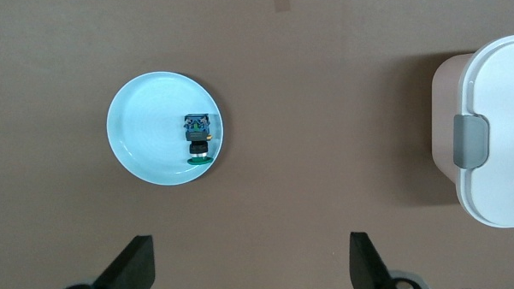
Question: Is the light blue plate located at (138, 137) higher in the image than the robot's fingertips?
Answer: yep

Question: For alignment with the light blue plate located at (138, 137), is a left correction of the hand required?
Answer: yep

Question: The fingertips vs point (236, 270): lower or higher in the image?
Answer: higher

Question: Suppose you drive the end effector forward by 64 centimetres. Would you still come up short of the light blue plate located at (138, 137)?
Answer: nope

